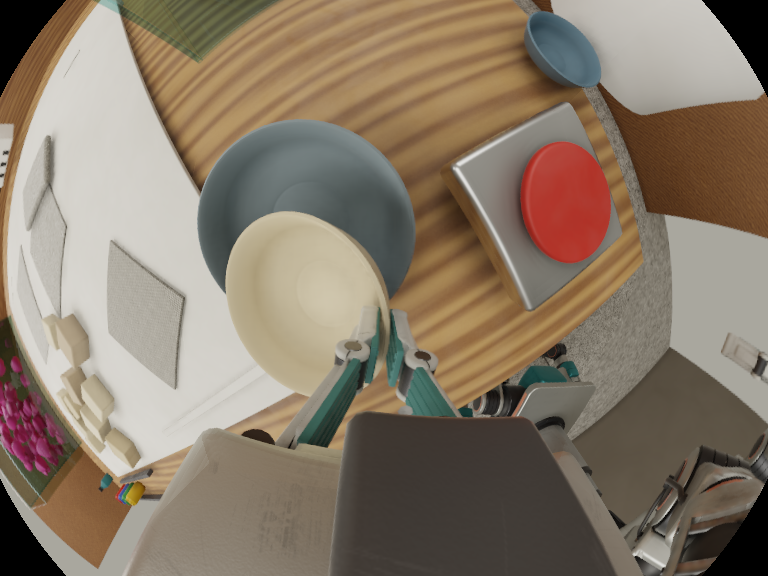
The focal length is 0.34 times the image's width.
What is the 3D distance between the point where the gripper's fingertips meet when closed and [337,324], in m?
0.060

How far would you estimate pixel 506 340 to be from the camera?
291 mm

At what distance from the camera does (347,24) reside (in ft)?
0.580

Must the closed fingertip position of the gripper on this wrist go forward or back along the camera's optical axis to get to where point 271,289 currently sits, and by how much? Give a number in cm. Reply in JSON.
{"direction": "forward", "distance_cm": 4.5}

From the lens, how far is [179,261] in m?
0.239

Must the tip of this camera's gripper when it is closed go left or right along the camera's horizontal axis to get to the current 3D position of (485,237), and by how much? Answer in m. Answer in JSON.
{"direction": "right", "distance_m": 0.085}

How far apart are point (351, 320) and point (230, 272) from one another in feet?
0.349

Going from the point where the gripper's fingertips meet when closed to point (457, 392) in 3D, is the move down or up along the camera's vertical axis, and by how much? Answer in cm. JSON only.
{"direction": "down", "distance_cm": 10.8}

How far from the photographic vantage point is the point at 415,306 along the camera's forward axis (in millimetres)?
275

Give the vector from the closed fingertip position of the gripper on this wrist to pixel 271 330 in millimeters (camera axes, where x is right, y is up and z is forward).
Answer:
(-100, -9, 46)

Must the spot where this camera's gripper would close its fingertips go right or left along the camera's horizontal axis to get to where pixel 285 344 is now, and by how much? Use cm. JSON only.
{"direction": "left", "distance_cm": 8.8}

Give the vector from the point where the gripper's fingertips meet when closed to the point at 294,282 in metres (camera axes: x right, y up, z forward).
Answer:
(-0.077, 0.035, 0.047)

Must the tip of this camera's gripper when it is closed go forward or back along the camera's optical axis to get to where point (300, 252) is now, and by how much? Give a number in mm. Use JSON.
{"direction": "forward", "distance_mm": 31}

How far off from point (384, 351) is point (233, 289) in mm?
133

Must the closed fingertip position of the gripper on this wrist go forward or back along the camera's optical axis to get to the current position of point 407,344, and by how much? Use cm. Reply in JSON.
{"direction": "back", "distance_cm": 3.5}

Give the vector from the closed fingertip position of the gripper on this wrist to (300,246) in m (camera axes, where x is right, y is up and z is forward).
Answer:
(-0.066, 0.063, 0.027)

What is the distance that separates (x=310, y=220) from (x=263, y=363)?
13.1 cm

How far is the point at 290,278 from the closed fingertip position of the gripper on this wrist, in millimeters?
99

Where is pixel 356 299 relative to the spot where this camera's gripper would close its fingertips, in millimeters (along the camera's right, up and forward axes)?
(-21, 21, 34)

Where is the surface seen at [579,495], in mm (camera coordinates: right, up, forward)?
(46, -49, 34)
